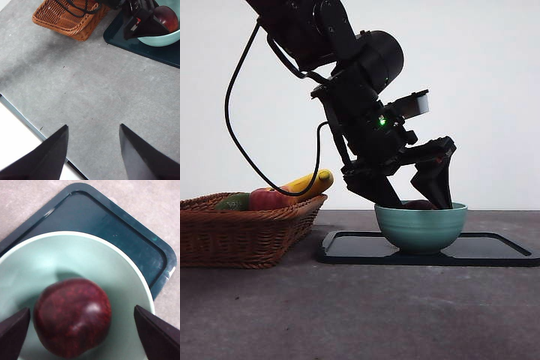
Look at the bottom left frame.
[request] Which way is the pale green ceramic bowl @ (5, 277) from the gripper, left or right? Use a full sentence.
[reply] To reach the pale green ceramic bowl @ (5, 277), the hand has to go left.
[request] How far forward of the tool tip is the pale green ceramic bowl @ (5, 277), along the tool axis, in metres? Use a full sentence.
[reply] The along-axis distance from the fingertips to the pale green ceramic bowl @ (5, 277) works out to 0.012 m.
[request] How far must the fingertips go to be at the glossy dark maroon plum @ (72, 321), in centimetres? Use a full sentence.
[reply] The distance separating the glossy dark maroon plum @ (72, 321) from the fingertips is 1.7 cm.
